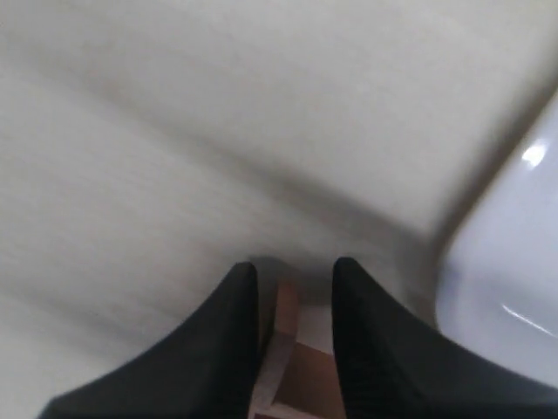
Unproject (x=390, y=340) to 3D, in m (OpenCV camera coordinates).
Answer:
(0.019, 0.025, 0.075)

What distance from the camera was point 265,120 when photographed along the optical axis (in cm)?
11.6

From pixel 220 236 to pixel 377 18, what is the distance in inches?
2.85

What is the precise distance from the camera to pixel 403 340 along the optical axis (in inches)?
2.93

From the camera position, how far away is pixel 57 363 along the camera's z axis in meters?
0.141

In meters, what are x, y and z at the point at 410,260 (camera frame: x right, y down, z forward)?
(0.038, 0.020, 0.125)

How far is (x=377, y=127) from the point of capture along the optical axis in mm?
115

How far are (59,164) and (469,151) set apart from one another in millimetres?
113

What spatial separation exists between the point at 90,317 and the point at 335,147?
0.092m

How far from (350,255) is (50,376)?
106 millimetres

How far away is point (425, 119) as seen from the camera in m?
0.114

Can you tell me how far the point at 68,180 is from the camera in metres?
0.123

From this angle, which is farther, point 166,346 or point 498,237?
point 498,237

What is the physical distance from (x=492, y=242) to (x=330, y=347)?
57mm

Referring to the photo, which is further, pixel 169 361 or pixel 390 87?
pixel 390 87

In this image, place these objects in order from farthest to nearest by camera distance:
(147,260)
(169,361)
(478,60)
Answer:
(147,260)
(478,60)
(169,361)

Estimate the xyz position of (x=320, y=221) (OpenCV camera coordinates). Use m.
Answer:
(0.012, 0.008, 0.123)

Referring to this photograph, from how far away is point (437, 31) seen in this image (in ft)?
0.353

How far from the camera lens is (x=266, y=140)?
0.386 feet

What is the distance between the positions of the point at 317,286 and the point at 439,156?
5.1 centimetres

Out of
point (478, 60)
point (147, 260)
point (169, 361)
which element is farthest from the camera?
point (147, 260)

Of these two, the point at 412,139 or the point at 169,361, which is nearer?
the point at 169,361

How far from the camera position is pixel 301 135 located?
117mm
